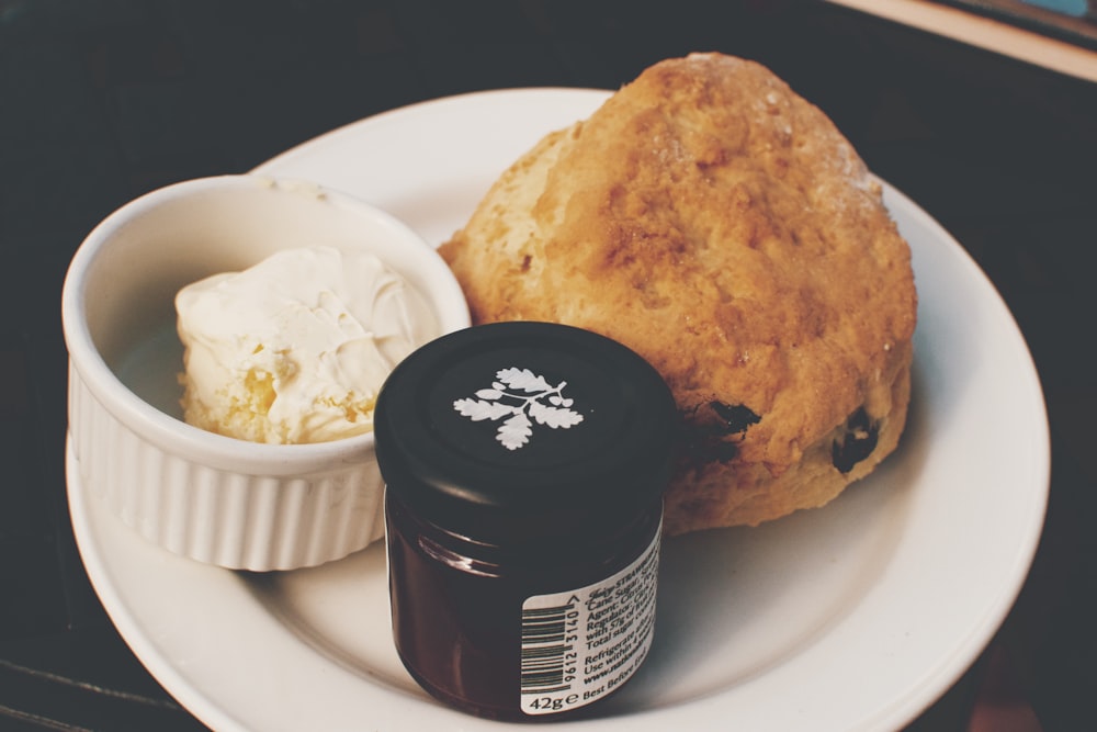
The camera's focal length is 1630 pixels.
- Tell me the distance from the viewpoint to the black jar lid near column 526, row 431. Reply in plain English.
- Along the camera's viewing axis, the black jar lid near column 526, row 431 is 23.3 cm out.
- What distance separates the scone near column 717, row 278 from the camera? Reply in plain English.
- The image puts the scone near column 717, row 278 at a depth of 26.9 cm.
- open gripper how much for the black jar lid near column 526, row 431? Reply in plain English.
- In reality, the black jar lid near column 526, row 431 is 4.3 cm wide.
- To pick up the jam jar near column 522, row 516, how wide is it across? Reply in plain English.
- A grasp on the jam jar near column 522, row 516 requires a jaw opening of about 4.0 cm.
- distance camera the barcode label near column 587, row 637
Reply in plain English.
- The distance from the camera to the barcode label near column 587, row 637 is 23.9 cm.
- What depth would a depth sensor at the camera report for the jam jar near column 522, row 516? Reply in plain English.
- The depth of the jam jar near column 522, row 516 is 22.4 cm.
